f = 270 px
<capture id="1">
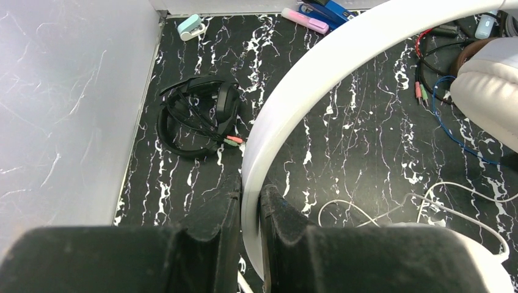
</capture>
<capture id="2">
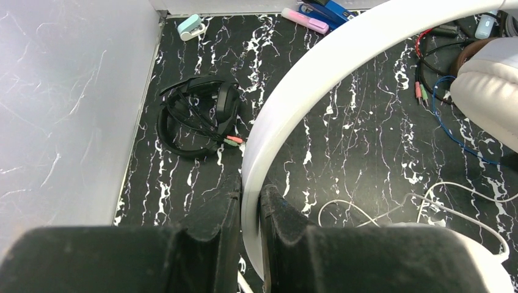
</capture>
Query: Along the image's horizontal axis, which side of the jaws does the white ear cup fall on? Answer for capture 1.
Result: right
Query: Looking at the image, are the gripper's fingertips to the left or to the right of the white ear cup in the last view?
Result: left
